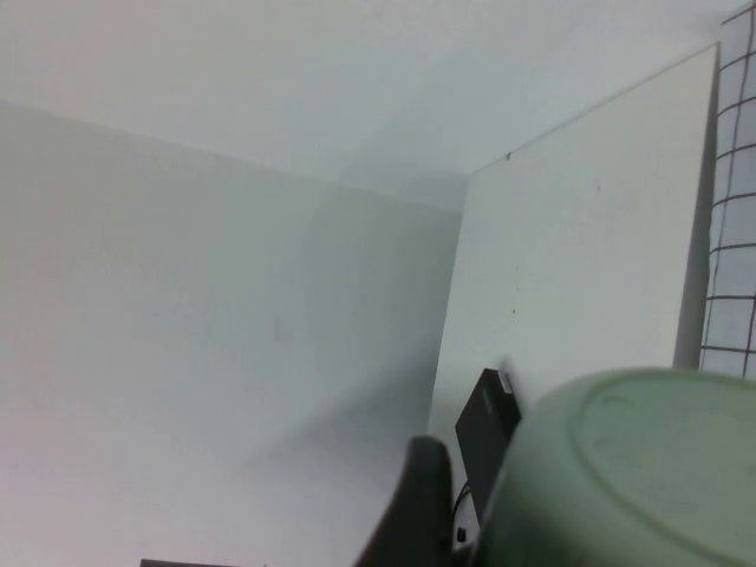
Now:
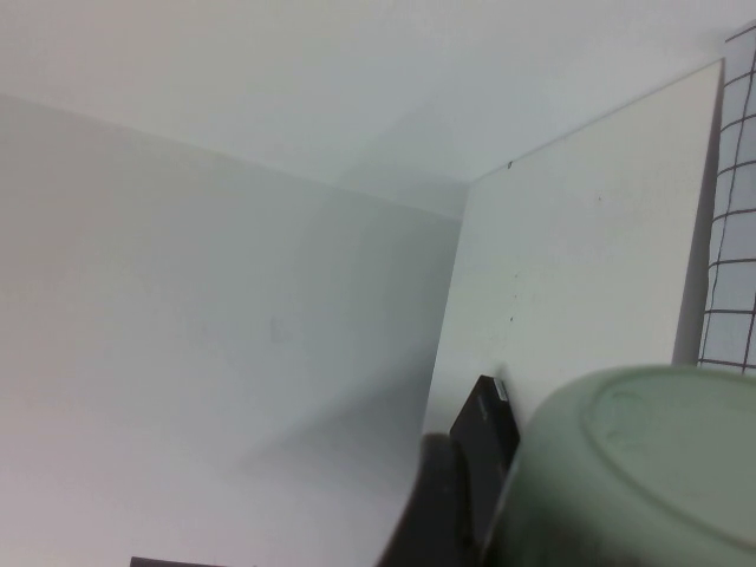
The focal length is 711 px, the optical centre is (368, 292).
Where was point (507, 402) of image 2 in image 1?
[511, 394]
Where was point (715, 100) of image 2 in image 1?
[711, 85]
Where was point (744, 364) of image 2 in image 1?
[747, 350]
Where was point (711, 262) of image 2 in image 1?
[712, 249]
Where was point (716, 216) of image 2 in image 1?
[716, 202]
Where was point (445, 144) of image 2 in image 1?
[443, 138]
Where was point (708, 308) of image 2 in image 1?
[709, 295]
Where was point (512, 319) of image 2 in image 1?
[514, 311]
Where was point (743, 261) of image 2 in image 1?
[744, 246]
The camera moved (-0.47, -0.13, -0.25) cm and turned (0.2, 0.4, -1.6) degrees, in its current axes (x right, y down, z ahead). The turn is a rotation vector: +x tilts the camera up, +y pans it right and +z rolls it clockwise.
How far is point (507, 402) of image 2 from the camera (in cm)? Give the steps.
Same point in image 1: (511, 394)
Lens distortion: small
Corrected for the turn = (511, 394) rotated by (-0.2, -0.4, 1.6) degrees = (503, 400)
Shift in x = 503 - 507 = -4 px, too small to triangulate
Estimated depth ≈ 90.6 cm
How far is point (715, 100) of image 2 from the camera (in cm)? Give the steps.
Same point in image 1: (711, 85)
Lens distortion: small
Corrected for the turn = (711, 85) rotated by (-0.2, -0.4, 1.6) degrees = (710, 98)
Shift in x = 710 - 715 = -5 px, too small to triangulate
Estimated depth ≈ 64.3 cm
